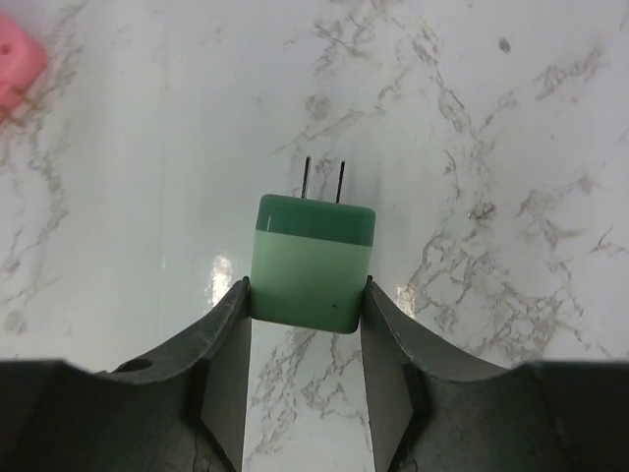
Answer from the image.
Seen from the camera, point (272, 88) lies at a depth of 0.20 meters.
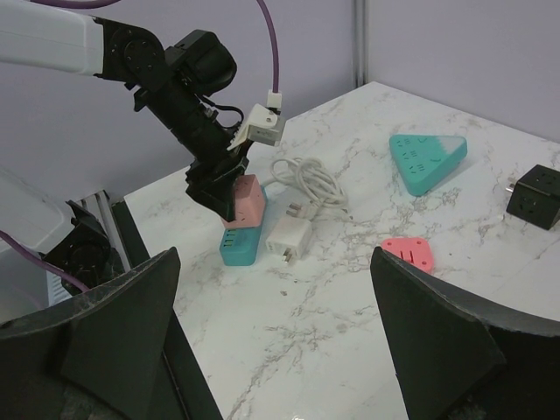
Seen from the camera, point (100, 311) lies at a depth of 0.09 meters.
